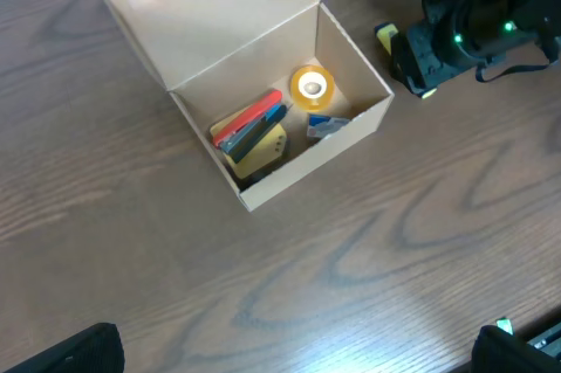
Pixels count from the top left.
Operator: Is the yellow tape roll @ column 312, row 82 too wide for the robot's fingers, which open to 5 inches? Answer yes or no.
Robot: No
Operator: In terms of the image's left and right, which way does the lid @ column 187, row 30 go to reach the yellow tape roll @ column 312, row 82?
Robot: Right
